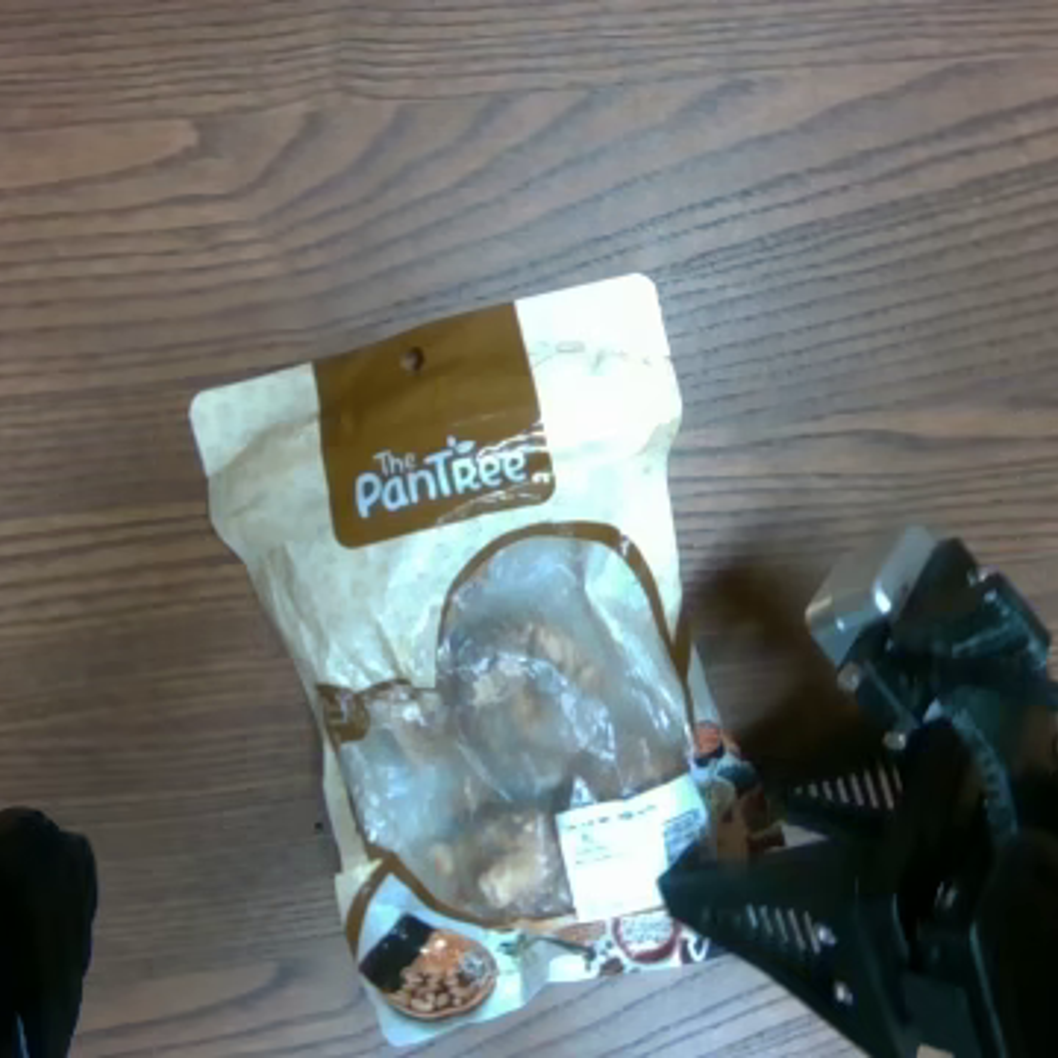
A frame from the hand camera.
(1) What are the camera-frame x, y, z coordinates of the white barcode label, in cm? The axes are x right, y up, z forward.
Solution: [2.6, -10.0, 30.1]
